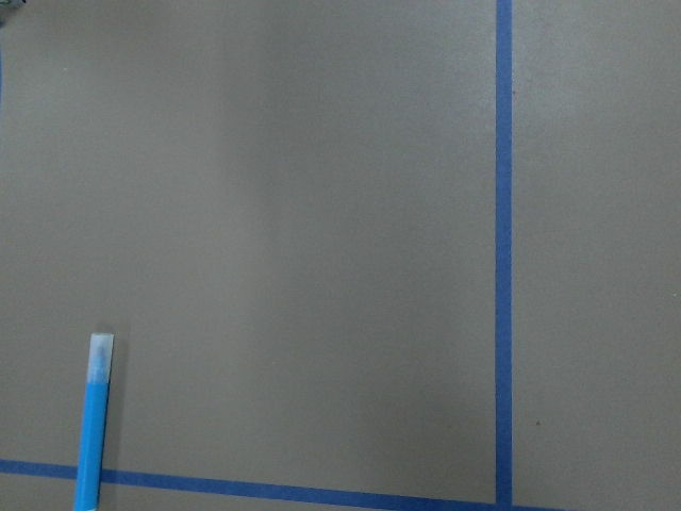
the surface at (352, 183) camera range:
34.3 cm
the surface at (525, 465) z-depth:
31.0 cm
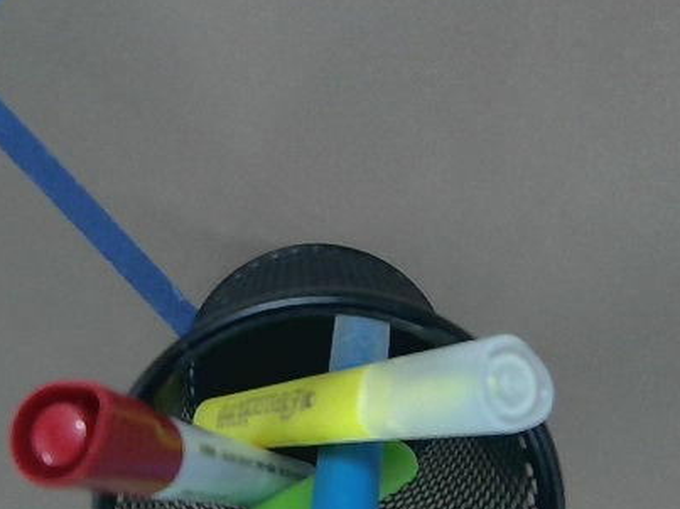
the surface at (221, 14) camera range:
22.5 cm
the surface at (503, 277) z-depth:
23.9 cm
